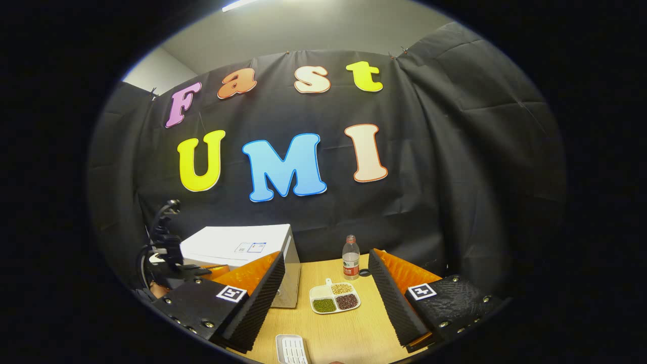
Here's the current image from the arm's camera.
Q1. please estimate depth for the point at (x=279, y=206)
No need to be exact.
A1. 0.65 m.

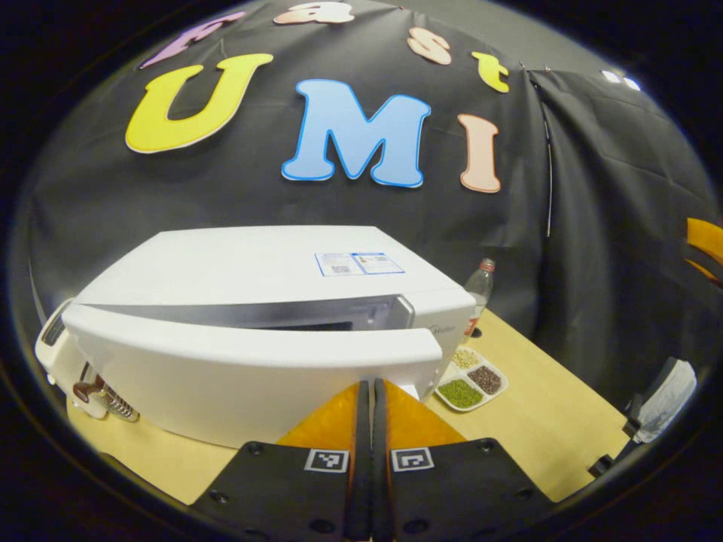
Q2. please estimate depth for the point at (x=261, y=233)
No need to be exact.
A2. 0.35 m.

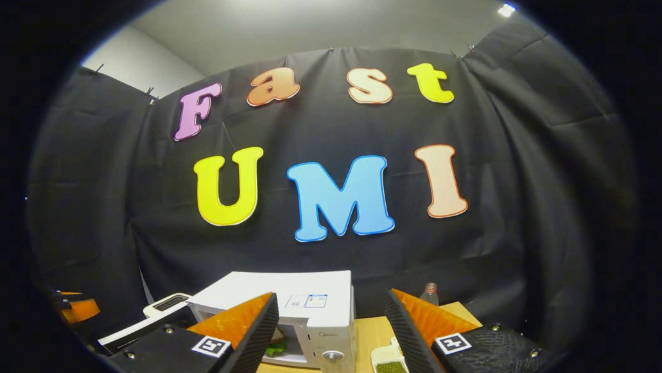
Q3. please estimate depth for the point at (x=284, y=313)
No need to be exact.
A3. 0.33 m.

